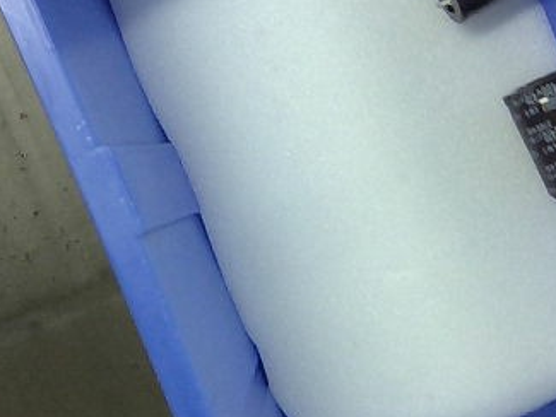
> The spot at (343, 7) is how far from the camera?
approx. 341 mm
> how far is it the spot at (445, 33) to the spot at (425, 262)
approx. 99 mm
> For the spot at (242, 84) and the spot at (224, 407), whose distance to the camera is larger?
the spot at (242, 84)
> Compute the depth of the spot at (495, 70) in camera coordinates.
approx. 340 mm
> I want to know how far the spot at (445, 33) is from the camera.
approx. 340 mm
